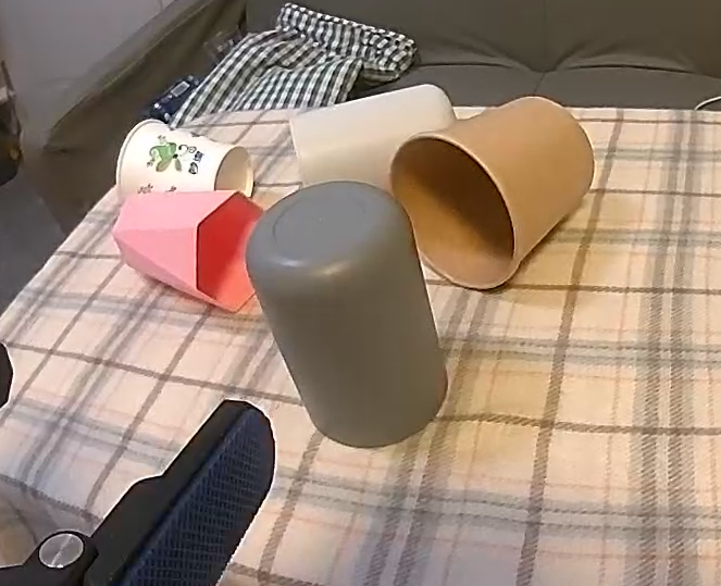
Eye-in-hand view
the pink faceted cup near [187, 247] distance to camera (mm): 360
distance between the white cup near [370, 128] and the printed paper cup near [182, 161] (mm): 132
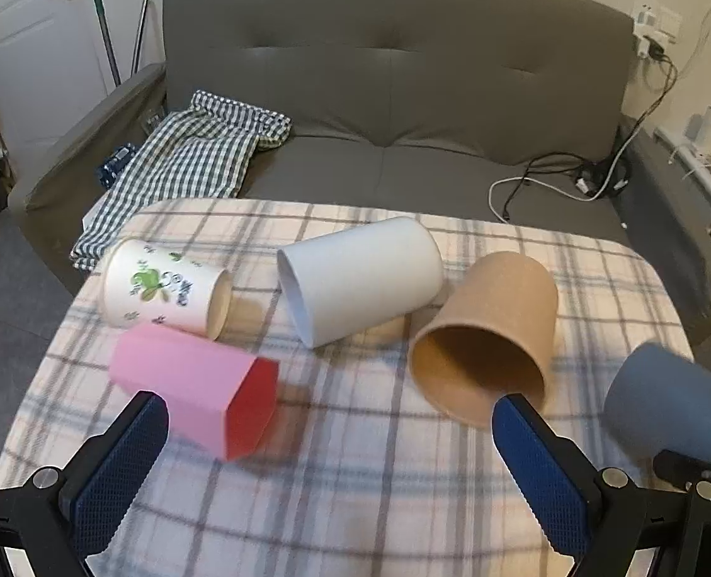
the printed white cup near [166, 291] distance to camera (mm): 229
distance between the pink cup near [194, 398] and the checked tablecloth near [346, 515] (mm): 108
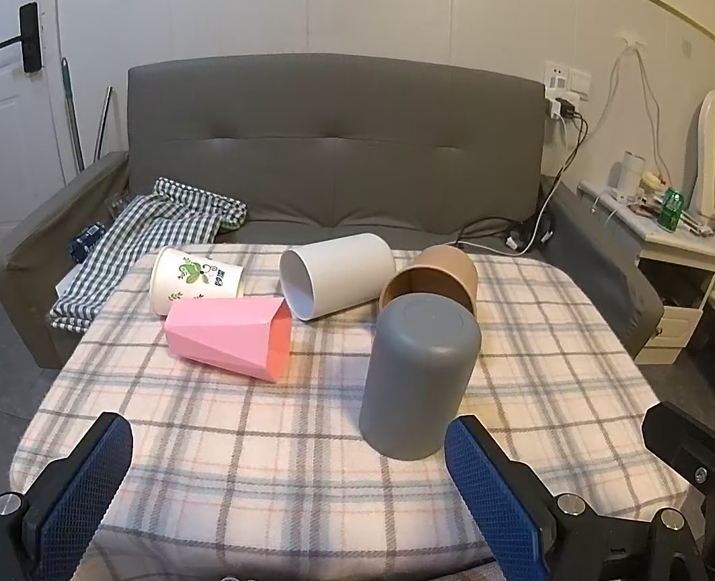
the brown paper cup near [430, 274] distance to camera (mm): 360
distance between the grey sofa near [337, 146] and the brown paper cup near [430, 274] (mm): 738
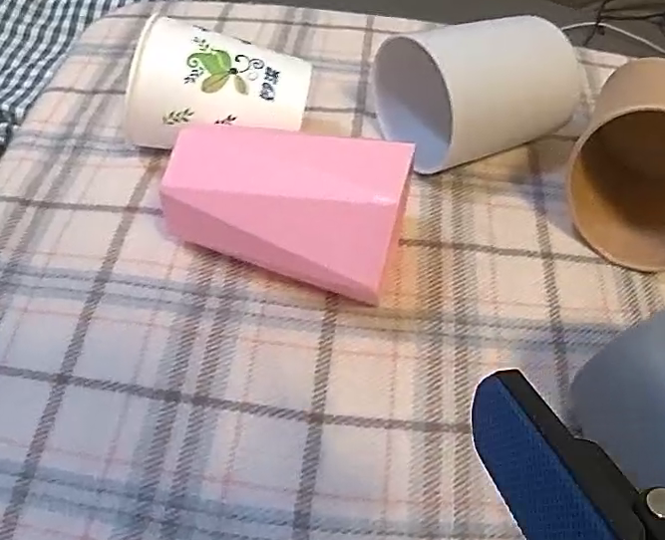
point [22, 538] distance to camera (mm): 180
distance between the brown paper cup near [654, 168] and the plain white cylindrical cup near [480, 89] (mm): 135
